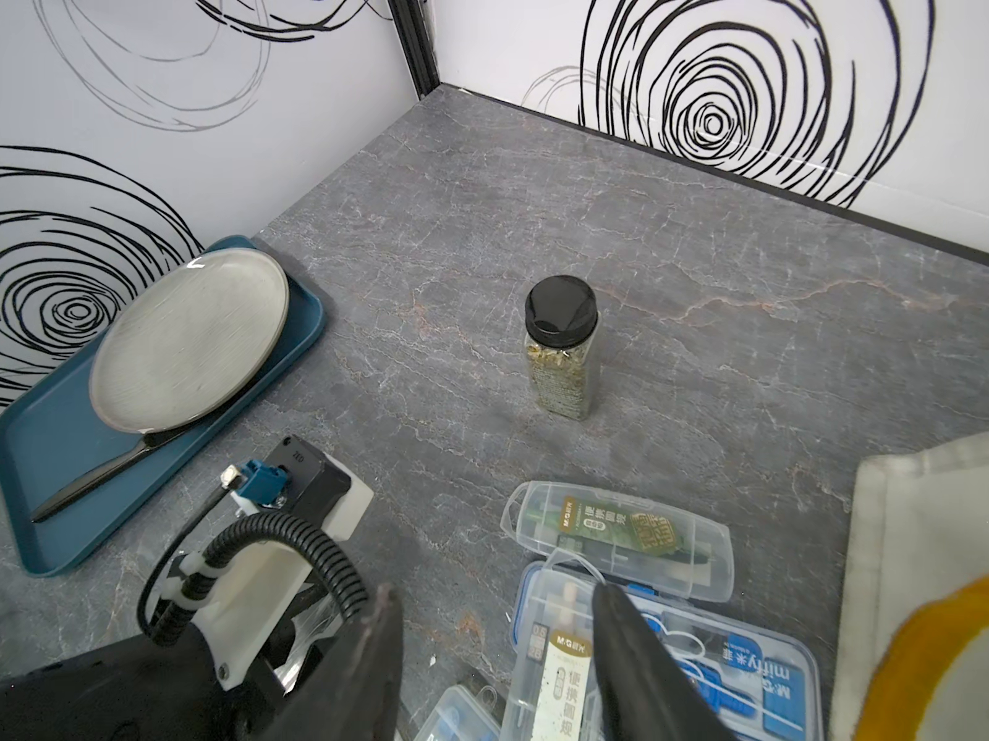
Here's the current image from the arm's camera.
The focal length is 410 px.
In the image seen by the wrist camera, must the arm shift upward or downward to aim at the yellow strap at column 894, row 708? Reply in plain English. Direction: down.
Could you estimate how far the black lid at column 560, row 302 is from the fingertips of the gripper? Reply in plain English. 173 mm from the fingertips.
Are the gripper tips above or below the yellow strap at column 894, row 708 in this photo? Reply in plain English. The gripper tips appear above the yellow strap at column 894, row 708 in the photo.
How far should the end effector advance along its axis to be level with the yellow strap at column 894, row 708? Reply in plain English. 34 mm along the approach axis.
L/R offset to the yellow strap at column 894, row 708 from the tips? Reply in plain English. Roughly 164 mm right for the yellow strap at column 894, row 708.
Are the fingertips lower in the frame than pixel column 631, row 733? No.
